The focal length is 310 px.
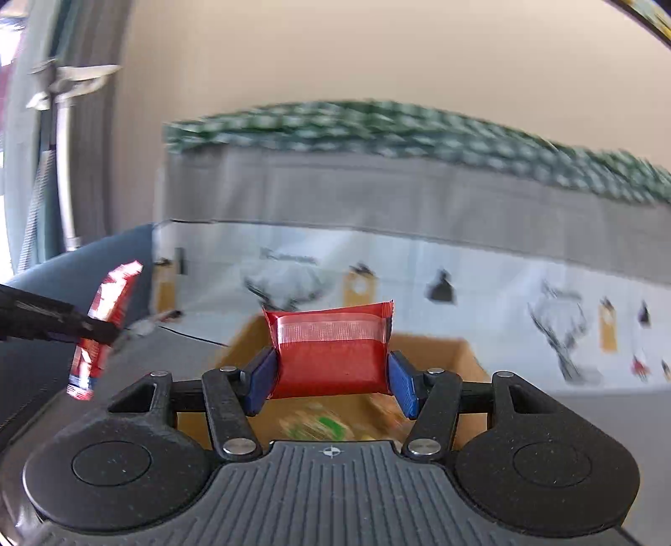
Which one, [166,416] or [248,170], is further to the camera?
[248,170]

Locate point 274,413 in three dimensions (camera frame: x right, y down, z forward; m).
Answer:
(-0.073, 0.167, 0.371)

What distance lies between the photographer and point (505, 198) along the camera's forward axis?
580mm

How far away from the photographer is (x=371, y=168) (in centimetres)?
60.9

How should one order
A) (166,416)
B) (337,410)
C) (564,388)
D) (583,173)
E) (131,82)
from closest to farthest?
1. (166,416)
2. (337,410)
3. (564,388)
4. (583,173)
5. (131,82)

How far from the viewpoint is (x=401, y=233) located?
614 millimetres

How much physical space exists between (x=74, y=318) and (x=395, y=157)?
1.979 feet

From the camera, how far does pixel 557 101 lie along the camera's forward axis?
0.610 m

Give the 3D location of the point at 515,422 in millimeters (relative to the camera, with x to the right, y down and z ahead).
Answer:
(43, 33, 59)

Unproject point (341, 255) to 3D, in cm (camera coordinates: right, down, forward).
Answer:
(1.9, -5.2, 62.6)

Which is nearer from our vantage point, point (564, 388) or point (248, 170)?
point (564, 388)

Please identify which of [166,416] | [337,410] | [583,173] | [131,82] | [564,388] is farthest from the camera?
[131,82]

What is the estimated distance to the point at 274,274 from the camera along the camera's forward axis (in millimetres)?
633

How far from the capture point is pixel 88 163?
0.747 meters

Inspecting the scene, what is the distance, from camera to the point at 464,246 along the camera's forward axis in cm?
59.6

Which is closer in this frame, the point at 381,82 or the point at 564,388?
the point at 564,388

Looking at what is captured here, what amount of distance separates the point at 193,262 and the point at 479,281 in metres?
0.622

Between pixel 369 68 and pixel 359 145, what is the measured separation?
0.303m

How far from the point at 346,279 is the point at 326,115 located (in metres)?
0.370

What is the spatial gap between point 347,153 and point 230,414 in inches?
24.35

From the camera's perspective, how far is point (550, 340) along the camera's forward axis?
54.0 centimetres

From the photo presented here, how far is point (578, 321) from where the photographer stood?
0.540 meters

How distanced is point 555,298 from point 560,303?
0.020m
